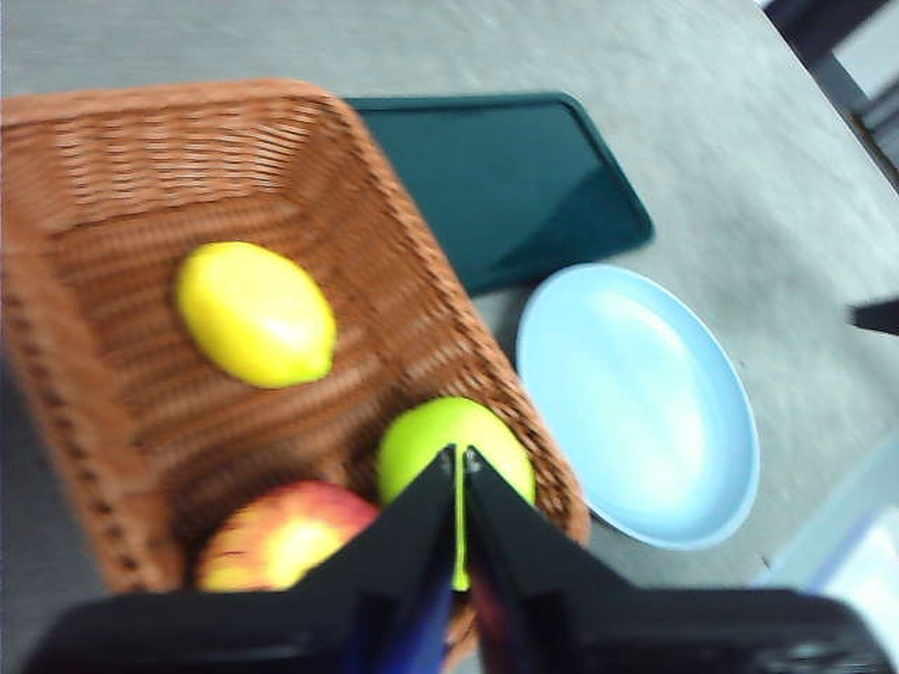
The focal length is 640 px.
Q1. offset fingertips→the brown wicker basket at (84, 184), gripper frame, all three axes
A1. 0.179 metres left, 0.033 metres up and 0.197 metres forward.

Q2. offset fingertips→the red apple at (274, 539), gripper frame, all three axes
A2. 0.067 metres left, 0.078 metres down and 0.076 metres forward.

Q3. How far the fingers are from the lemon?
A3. Estimated at 0.177 metres.

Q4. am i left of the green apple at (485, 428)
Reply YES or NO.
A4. YES

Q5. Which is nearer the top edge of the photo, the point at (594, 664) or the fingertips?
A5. The fingertips are closer to the top edge than the point at (594, 664).

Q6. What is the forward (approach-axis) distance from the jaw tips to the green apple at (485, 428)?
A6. The green apple at (485, 428): 0.142 metres.

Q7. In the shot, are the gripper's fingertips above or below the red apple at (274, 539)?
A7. The gripper's fingertips appear above the red apple at (274, 539) in the shot.

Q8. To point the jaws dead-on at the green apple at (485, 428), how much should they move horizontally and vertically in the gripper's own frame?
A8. Move 0.012 metres right and 0.068 metres down.

